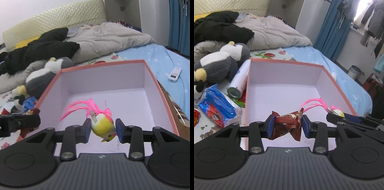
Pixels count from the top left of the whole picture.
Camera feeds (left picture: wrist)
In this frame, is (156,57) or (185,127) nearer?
(185,127)

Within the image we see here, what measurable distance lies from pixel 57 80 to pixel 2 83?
2.055 ft

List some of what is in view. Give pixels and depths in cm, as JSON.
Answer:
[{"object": "yellow toy bird", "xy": [103, 127], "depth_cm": 14.0}, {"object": "white remote", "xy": [174, 74], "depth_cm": 43.2}]

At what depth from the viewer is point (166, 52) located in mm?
631

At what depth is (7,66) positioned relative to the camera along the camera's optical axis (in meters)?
0.646

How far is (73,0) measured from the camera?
145.9 cm

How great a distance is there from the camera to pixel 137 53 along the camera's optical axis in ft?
2.254

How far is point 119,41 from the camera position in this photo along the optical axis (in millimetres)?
746

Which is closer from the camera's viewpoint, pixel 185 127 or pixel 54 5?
pixel 185 127

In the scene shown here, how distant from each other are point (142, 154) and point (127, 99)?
1.117 ft

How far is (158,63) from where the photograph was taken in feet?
1.764

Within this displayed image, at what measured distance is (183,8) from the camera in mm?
1016

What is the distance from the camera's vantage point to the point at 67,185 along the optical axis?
1.55 inches

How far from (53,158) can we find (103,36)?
37.27 inches

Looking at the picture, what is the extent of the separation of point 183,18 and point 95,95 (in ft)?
6.910

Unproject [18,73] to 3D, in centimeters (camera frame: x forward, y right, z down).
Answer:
(69.7, -54.4, -14.9)

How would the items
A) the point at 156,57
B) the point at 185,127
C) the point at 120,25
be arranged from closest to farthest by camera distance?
the point at 185,127, the point at 156,57, the point at 120,25

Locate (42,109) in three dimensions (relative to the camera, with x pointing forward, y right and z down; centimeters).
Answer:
(29.7, -14.4, 3.9)
